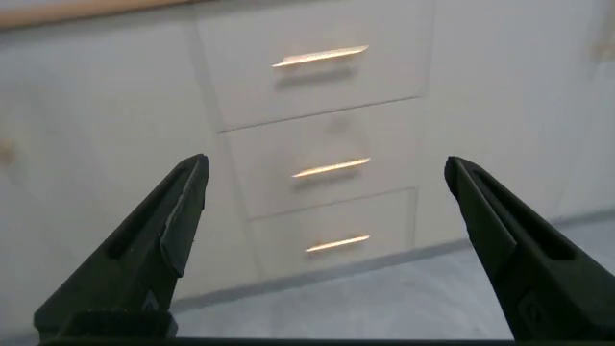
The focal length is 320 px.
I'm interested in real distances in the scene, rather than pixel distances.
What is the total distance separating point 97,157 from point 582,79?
102.0cm

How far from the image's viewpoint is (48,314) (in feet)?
0.228

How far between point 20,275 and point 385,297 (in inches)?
34.07

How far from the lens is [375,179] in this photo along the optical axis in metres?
0.733

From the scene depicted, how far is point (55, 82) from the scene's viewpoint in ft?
1.663

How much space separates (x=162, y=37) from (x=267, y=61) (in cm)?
16.9

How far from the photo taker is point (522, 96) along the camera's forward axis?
2.249 ft

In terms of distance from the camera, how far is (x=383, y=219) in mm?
806

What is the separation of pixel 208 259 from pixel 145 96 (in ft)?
1.352

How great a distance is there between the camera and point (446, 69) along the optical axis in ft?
2.033

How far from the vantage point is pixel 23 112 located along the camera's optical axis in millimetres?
525

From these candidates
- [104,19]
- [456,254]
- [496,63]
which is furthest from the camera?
[456,254]

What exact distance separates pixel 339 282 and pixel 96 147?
0.675m

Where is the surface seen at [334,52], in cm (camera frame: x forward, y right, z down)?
(56.0, 5.2, -21.5)

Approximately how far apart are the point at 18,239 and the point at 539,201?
50.42 inches

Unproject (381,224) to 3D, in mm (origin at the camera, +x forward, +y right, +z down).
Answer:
(815, 195, 132)

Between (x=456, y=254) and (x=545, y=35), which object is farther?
(x=456, y=254)

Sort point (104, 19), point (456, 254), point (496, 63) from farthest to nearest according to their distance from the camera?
point (456, 254) → point (496, 63) → point (104, 19)

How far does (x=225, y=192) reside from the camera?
674 mm

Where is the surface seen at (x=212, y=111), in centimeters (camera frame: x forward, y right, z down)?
(57.6, -16.9, -11.3)

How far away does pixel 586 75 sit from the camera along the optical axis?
0.686 meters

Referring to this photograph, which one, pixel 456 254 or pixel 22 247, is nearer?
pixel 22 247
